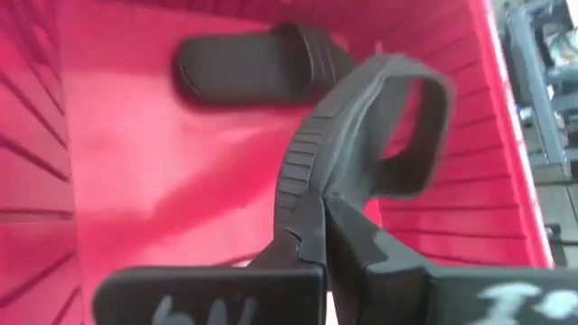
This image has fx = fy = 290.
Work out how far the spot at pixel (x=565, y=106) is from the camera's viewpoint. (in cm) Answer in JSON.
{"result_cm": 242.6}
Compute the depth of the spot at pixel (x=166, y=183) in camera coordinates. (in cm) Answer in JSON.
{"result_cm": 32.5}
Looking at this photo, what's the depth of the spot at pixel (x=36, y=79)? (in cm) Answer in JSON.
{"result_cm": 21.4}
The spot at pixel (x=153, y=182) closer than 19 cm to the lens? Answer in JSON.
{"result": false}
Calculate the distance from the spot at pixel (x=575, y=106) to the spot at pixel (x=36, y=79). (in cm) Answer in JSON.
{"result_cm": 337.2}
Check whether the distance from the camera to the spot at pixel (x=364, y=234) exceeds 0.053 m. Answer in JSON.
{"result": true}
